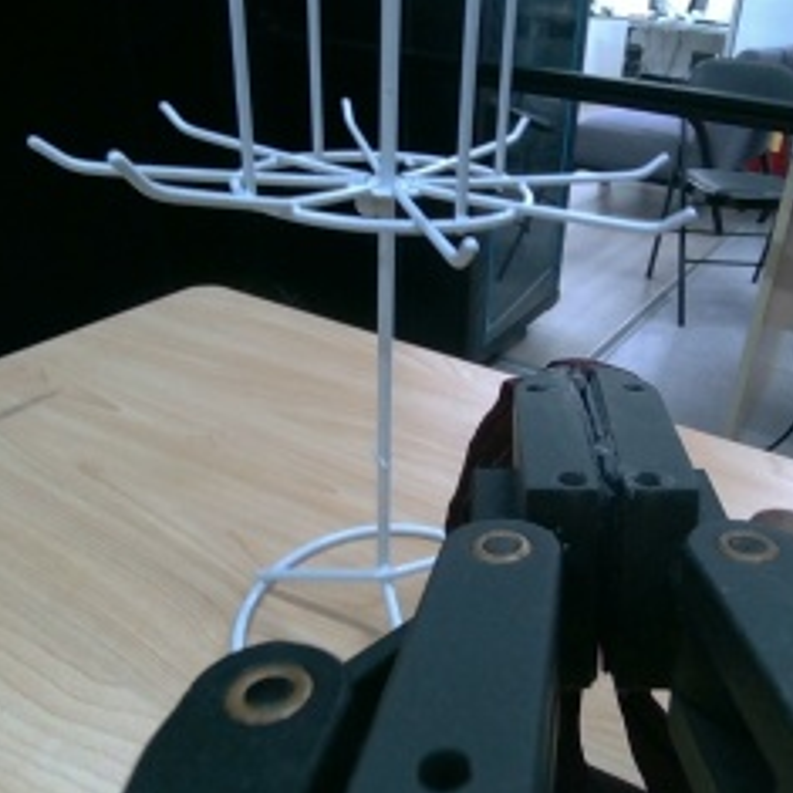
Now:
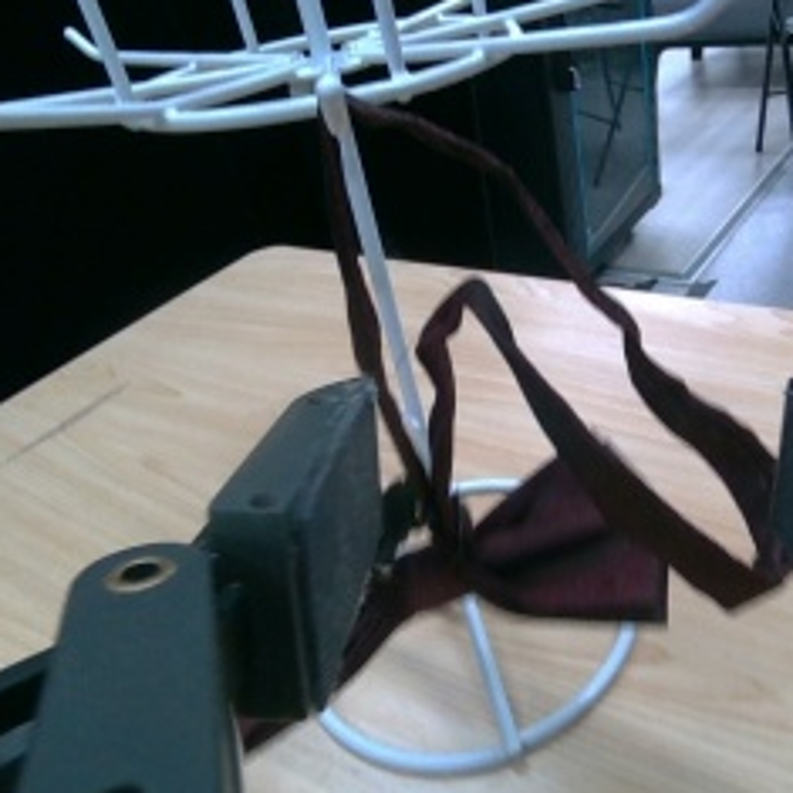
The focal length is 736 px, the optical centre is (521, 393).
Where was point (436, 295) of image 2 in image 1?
[370, 359]
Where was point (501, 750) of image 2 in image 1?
hidden
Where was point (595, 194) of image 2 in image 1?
[498, 287]
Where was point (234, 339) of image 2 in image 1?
[172, 366]
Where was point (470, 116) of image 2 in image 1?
hidden
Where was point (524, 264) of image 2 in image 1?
[423, 341]
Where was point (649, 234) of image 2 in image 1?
[542, 333]
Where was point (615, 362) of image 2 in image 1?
hidden
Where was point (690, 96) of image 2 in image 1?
[594, 215]
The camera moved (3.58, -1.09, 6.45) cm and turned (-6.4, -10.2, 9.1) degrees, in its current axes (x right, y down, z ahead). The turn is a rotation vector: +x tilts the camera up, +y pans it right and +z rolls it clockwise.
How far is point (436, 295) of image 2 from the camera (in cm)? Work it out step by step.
In image 1: (370, 359)
Lens distortion: small
Corrected for the turn = (370, 359) rotated by (6.4, 10.2, -9.1) degrees = (492, 291)
Shift in x = 492 − 436 = 56 px
Pixels from centre = 492 − 521 = -29 px
Depth = (focal length × move right − pixels from centre × move ahead) / shift = (736 × 3.58 − (-29) × 6.45) / 56 = (2634.88 − (-187.05)) / 56 = 2821.93 / 56 = 50.4 cm
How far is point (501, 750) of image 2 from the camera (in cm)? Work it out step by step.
In image 1: hidden, so can't triangulate
Estimated depth ≈ 23.6 cm
